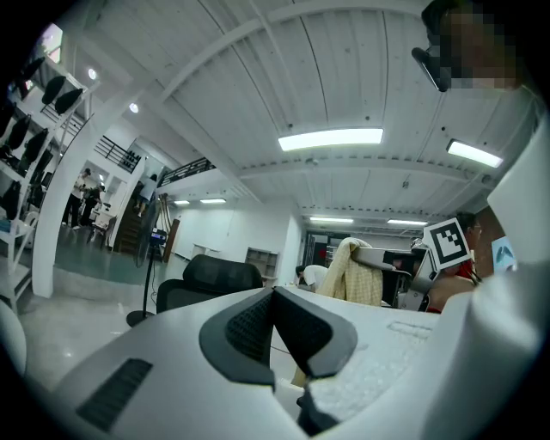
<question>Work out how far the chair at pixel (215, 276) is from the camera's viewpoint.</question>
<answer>0.54 m</answer>
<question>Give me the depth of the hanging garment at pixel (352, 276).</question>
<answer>0.20 m</answer>
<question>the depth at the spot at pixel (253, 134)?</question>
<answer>1.85 m</answer>
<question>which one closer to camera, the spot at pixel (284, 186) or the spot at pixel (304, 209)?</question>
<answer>the spot at pixel (284, 186)</answer>
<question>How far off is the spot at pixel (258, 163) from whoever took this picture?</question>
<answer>2.54 m</answer>
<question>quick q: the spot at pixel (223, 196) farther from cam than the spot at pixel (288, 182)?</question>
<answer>yes</answer>
